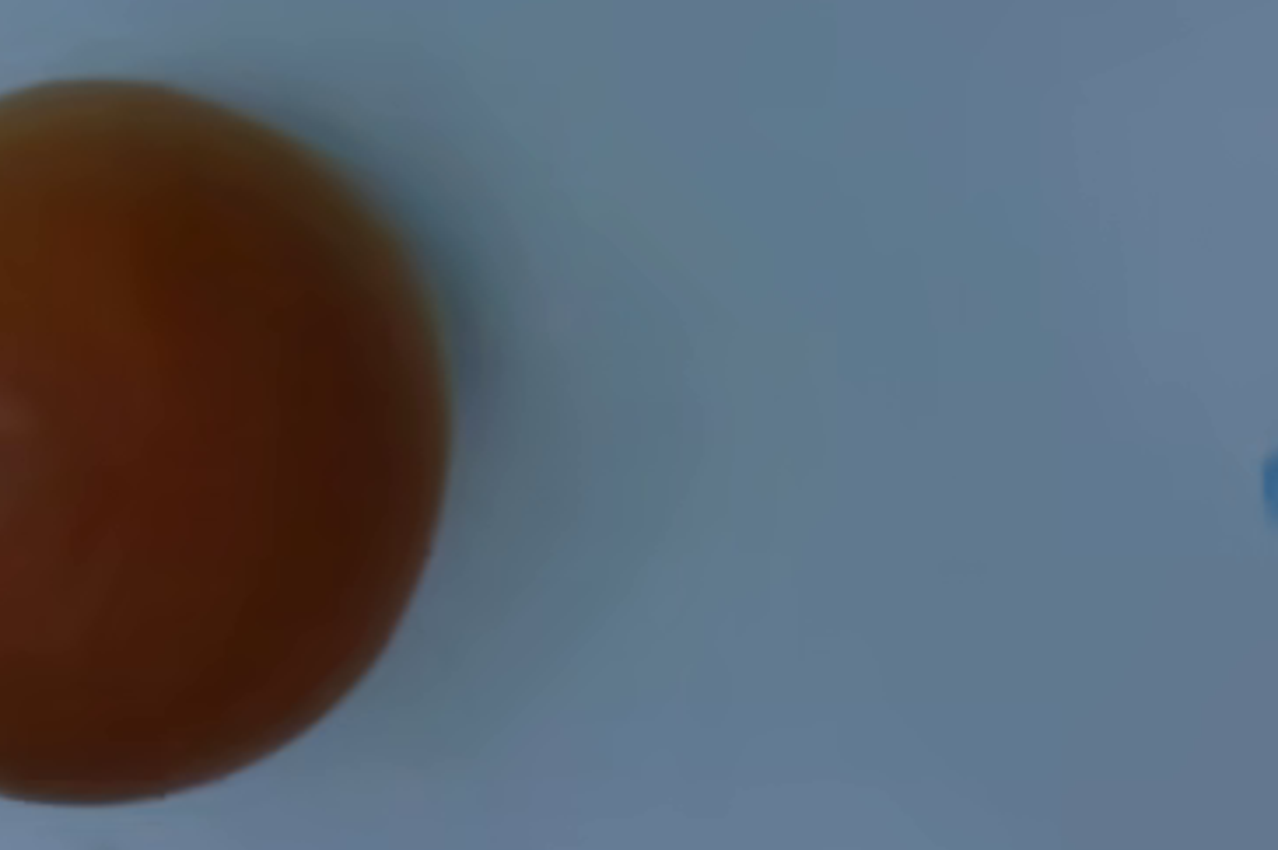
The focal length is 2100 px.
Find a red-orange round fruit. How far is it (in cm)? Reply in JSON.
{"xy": [96, 414], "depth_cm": 17.4}
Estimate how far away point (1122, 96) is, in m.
0.23
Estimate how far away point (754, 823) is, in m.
0.24
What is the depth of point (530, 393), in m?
0.23
